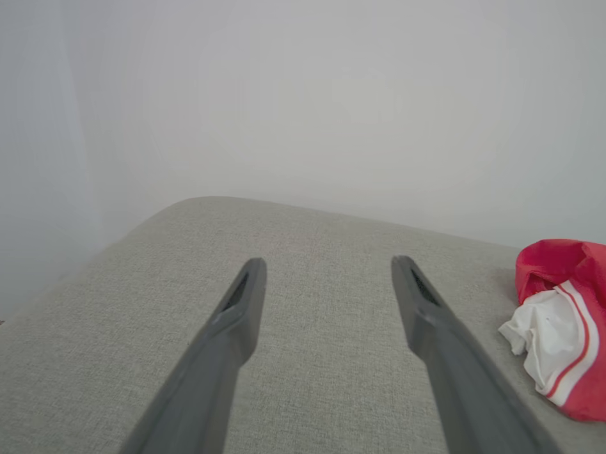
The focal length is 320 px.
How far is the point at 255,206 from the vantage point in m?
0.512

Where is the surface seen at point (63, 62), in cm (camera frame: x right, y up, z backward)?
(-47.1, 32.5, -63.1)

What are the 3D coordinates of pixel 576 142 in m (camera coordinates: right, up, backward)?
(0.526, 0.162, -0.546)

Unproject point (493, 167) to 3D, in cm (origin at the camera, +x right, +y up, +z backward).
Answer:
(38.0, 11.9, -59.2)

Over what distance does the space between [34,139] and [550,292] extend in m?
0.876

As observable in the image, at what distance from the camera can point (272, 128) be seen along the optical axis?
62.9 cm

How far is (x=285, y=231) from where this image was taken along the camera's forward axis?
438mm

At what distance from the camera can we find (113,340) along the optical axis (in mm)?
279

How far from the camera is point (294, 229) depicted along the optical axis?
44.6 cm

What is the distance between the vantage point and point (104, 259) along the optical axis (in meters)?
0.375

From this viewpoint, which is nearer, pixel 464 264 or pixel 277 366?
pixel 277 366

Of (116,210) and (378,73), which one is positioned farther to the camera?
(116,210)

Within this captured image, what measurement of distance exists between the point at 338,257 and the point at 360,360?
0.474 ft

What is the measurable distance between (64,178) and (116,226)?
15.5 cm

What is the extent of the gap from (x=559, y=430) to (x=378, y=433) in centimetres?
13.7

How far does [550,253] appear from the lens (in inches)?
12.57

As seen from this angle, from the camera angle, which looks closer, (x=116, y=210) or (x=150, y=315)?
(x=150, y=315)

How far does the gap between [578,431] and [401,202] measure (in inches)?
19.31

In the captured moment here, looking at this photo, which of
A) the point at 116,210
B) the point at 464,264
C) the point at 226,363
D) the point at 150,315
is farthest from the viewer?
the point at 116,210

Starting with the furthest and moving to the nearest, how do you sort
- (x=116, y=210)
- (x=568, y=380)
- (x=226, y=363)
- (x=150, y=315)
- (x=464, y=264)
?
(x=116, y=210) → (x=464, y=264) → (x=150, y=315) → (x=568, y=380) → (x=226, y=363)

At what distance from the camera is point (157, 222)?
1.513ft

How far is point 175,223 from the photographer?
0.461 m

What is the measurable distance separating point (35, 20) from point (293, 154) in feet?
1.700
